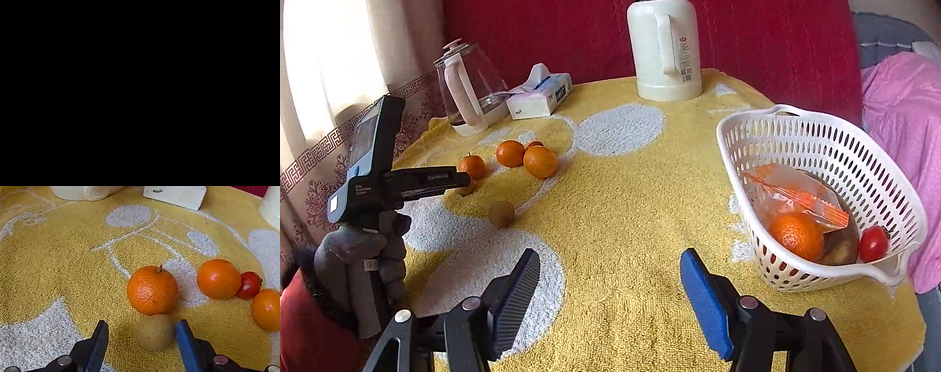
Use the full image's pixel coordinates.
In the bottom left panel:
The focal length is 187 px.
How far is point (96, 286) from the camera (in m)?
0.161
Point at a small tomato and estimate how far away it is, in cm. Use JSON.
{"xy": [250, 284], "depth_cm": 15.8}
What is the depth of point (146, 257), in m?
0.186
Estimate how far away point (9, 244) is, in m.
0.169
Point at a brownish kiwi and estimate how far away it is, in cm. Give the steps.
Position in the image: (154, 332)
Endpoints: (135, 332), (174, 332)
Size in pixels = 174 - 135 = 39 px
Physical size ≈ 2.7 cm
Distance = focal length * physical size / size in pixels = 187 * 2.7 / 39 = 12.9 cm
